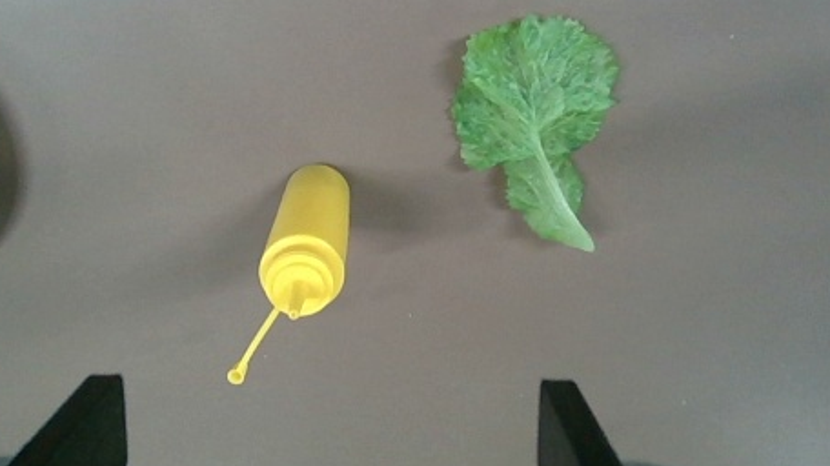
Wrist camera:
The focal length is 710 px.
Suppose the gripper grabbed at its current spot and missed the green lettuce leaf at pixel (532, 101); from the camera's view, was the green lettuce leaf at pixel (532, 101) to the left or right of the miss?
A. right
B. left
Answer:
A
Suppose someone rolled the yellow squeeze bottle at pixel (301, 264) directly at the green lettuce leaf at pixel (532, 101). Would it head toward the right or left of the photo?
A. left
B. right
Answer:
B
